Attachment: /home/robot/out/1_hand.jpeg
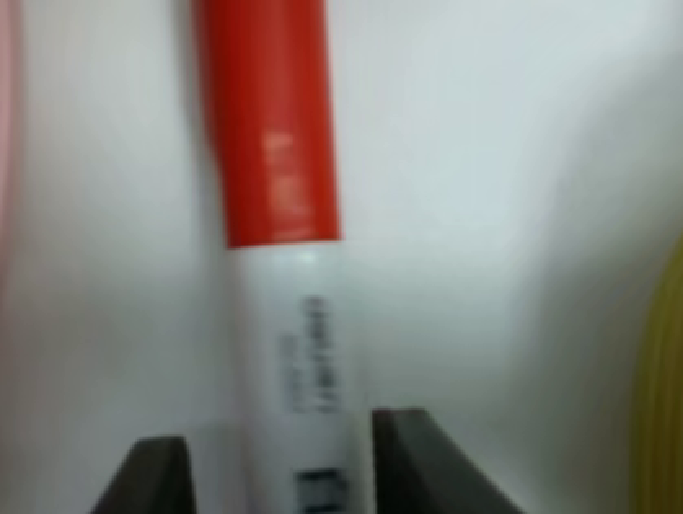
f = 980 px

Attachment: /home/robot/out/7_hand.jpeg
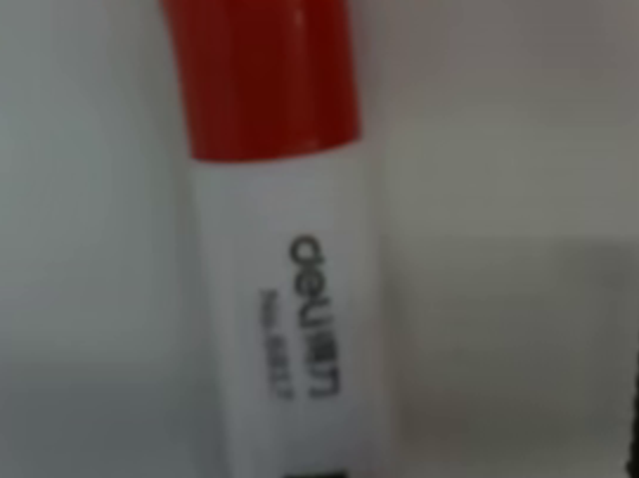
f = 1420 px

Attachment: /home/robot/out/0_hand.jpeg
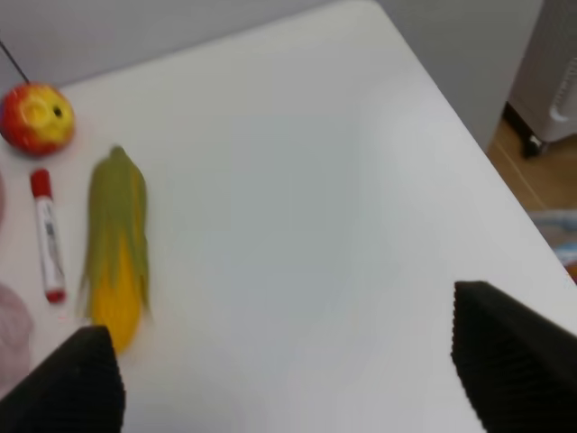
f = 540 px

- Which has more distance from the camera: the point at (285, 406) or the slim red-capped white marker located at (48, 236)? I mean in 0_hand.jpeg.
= slim red-capped white marker located at (48, 236)
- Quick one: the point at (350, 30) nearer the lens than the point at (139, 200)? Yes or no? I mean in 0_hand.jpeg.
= no
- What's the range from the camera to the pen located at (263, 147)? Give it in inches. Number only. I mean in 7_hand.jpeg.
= 4.6
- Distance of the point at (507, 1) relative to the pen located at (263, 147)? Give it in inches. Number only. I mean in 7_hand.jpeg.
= 1.0
